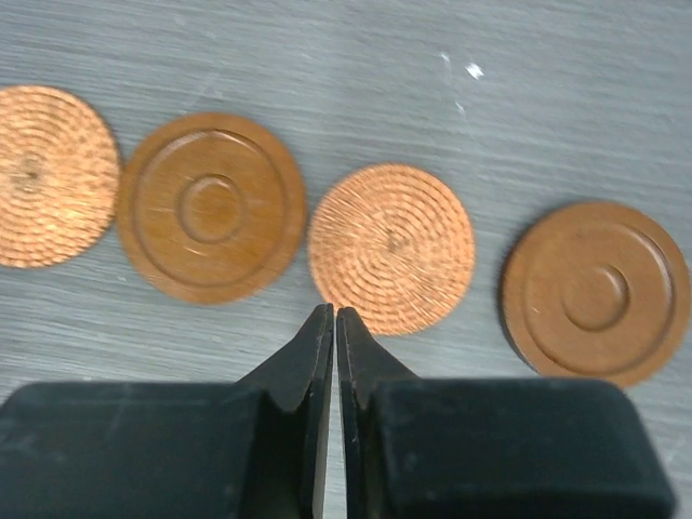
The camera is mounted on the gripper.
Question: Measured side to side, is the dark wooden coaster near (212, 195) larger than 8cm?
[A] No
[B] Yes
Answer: [B] Yes

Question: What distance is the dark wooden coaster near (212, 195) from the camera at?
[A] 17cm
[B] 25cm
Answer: [B] 25cm

